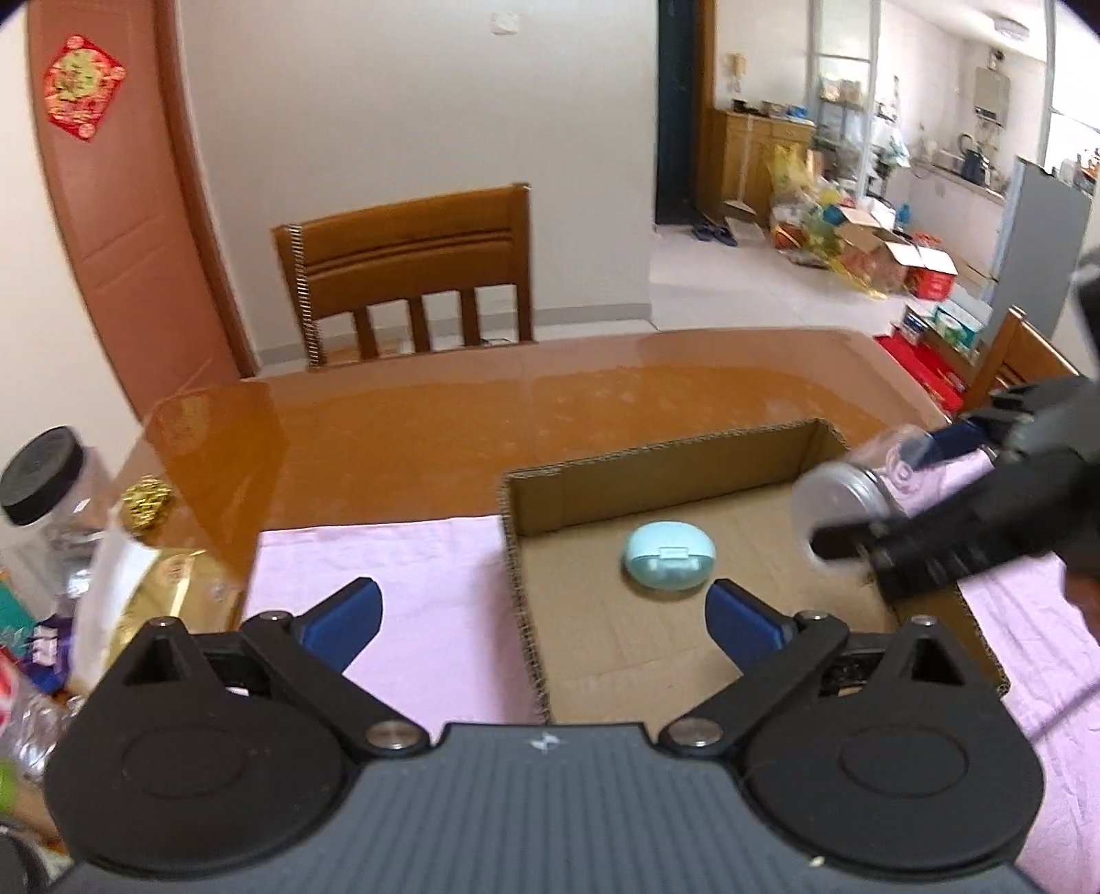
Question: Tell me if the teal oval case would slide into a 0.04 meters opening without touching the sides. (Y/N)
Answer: N

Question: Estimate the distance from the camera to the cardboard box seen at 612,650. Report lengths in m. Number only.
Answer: 0.289

